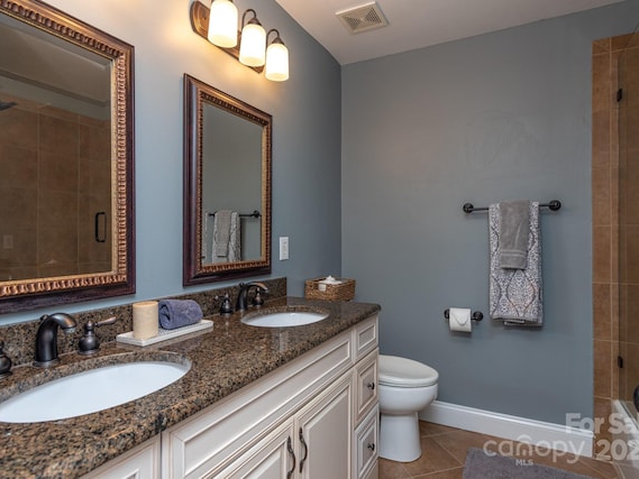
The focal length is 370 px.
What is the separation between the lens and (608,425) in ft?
6.63

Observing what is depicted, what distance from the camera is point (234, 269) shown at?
1.68 meters

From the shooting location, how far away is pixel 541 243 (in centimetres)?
215

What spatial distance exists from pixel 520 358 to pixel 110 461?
2279mm

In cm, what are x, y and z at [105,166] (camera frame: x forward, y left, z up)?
(115, 67, 23)

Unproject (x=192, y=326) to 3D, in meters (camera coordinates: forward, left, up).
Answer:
(1.25, 0.43, -0.30)

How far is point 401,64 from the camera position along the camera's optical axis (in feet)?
8.35

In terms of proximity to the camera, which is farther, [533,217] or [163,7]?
[533,217]

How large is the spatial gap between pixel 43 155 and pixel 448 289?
220 cm

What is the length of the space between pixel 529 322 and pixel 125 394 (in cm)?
209

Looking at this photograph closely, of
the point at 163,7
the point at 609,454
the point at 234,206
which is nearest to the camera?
the point at 163,7

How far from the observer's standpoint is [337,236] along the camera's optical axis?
8.84 ft

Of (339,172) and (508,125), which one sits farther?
(339,172)

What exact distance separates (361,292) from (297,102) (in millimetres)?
1369

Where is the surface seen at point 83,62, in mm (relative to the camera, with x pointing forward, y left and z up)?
(1103, 704, 530)

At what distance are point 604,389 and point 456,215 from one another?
1258 mm

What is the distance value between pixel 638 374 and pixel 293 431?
1614 millimetres

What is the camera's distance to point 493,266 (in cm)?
221

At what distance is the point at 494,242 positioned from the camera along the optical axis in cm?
221

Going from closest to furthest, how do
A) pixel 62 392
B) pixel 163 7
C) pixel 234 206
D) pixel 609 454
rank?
pixel 62 392 < pixel 163 7 < pixel 234 206 < pixel 609 454

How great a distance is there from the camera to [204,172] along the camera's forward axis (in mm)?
1516

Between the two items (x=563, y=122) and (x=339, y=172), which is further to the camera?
(x=339, y=172)

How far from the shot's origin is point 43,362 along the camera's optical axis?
3.03 ft
